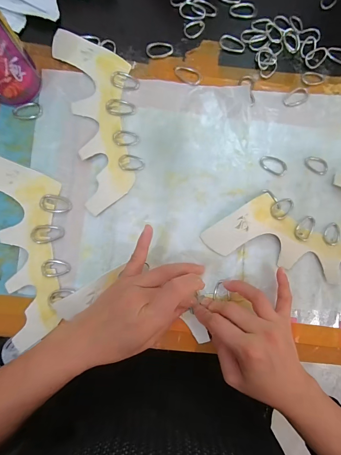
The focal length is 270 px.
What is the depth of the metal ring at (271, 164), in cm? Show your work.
Endpoints: (260, 159), (285, 171)
True size ≈ 3.5 cm
Size in pixels = √((285 - 260)² + (171 - 159)²) = 28 px
Depth = focal length × true size / size in pixels = 270 × 3.5 / 28 = 33.8 cm
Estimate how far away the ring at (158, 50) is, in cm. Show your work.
Endpoints: (145, 52), (173, 48)
True size ≈ 3.5 cm
Size in pixels = √((173 - 145)² + (52 - 48)²) = 28 px
Depth = focal length × true size / size in pixels = 270 × 3.5 / 28 = 33.8 cm
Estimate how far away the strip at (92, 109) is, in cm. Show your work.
Endpoints: (61, 28), (102, 212)
True size ≈ 22.7 cm
Size in pixels = √((102 - 61)² + (212 - 28)²) = 189 px
Depth = focal length × true size / size in pixels = 270 × 22.7 / 189 = 32.4 cm
